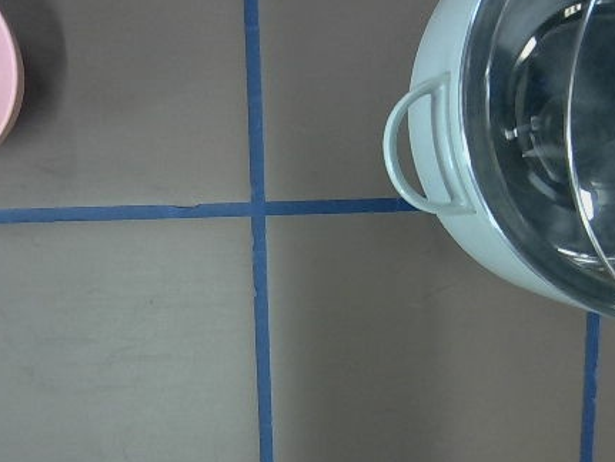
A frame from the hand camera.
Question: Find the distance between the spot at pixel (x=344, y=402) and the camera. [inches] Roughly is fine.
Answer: 19 inches.

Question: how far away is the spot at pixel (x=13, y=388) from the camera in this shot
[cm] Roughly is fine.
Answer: 47 centimeters.

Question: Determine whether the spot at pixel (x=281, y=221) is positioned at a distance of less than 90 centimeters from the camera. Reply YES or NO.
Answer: YES.

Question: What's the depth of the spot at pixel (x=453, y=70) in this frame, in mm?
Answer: 341 millimeters.

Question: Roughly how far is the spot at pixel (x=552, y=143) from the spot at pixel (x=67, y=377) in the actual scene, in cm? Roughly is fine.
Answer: 37 centimeters.

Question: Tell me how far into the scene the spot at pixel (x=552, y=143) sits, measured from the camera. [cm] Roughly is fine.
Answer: 43 centimeters.

